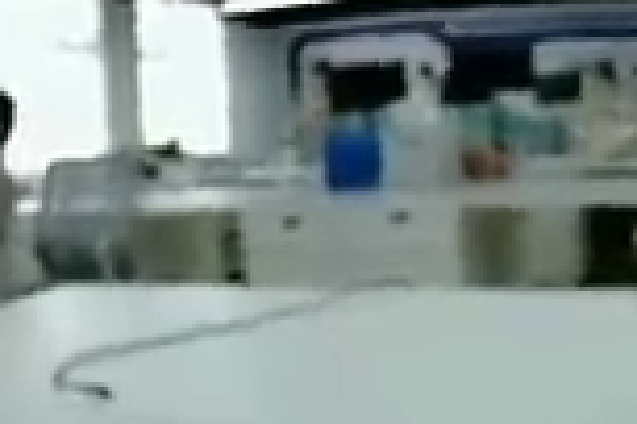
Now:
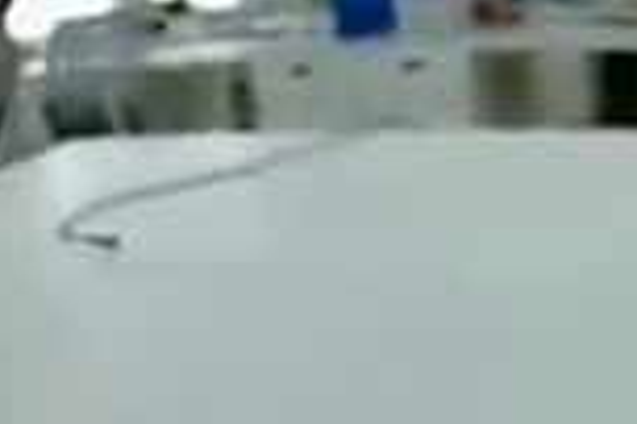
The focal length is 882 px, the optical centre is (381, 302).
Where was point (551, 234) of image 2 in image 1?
[538, 396]
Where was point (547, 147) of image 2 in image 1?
[534, 307]
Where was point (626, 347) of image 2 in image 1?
out of view
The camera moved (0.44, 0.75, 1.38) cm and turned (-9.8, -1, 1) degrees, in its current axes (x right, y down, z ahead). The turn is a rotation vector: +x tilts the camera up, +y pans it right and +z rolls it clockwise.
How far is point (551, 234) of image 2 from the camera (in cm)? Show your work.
In image 1: (538, 396)
Lens distortion: small
Without the rotation = (538, 396) rotated by (9.8, 1, -1) degrees = (554, 242)
Parallax in y = 242 − 234 = 8 px, too small to triangulate
Estimated depth ≈ 69.5 cm
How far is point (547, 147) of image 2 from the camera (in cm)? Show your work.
In image 1: (534, 307)
Lens distortion: small
Without the rotation = (534, 307) rotated by (9.8, 1, -1) degrees = (551, 152)
Parallax in y = 152 − 147 = 5 px, too small to triangulate
Estimated depth ≈ 101.7 cm
